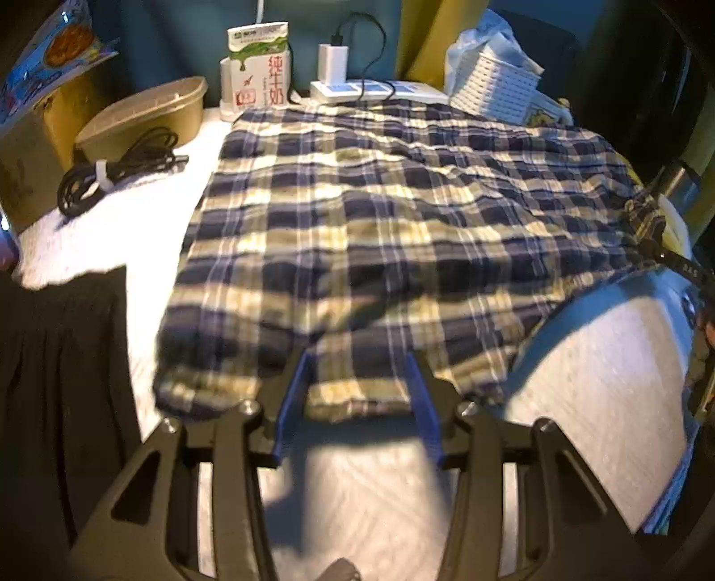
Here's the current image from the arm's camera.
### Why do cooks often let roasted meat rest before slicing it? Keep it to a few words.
so it keeps its juices

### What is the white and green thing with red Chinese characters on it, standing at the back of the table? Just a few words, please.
a milk carton

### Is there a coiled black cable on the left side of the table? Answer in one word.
Yes

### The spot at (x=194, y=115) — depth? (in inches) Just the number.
8.2

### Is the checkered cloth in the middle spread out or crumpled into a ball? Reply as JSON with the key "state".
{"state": "spread out"}

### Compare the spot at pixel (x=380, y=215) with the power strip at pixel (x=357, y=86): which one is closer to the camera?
spot at pixel (x=380, y=215)

